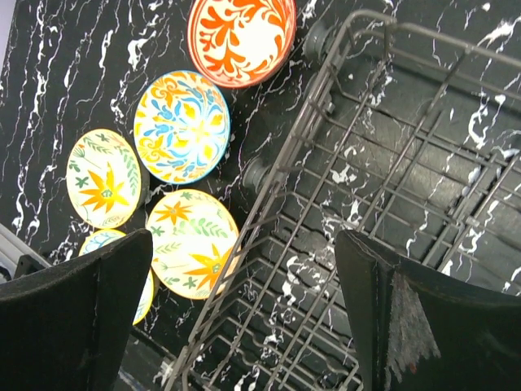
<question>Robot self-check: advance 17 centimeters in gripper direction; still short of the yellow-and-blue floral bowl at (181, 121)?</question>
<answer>Yes</answer>
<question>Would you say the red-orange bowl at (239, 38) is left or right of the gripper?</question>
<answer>Left, as far as I can tell.</answer>
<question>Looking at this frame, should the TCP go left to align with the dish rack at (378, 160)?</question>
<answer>No</answer>
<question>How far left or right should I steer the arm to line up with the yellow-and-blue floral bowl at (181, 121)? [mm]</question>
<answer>Around 85 millimeters to the left.</answer>
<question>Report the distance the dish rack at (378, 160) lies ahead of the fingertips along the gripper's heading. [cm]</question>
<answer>Around 15.1 centimeters forward.</answer>
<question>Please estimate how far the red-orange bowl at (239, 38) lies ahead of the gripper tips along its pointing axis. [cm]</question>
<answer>The red-orange bowl at (239, 38) is 27.8 centimeters ahead.</answer>
